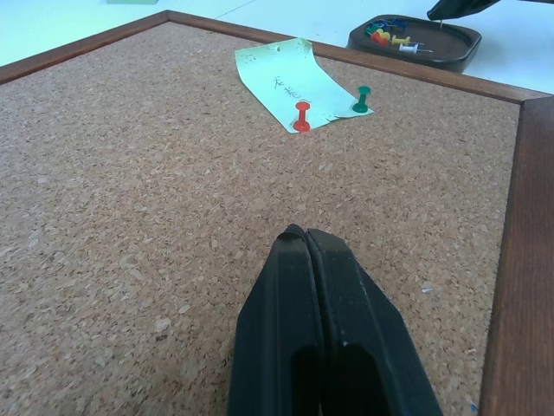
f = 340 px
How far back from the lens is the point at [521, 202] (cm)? 13.0 cm or so.
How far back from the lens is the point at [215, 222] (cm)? Depth: 12.1 cm.
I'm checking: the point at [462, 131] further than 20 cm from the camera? no
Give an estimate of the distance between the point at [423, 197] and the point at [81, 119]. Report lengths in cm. Straight line: 16.3 cm.
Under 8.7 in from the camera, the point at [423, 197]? yes
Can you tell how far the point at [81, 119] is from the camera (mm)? Approximately 167 mm.
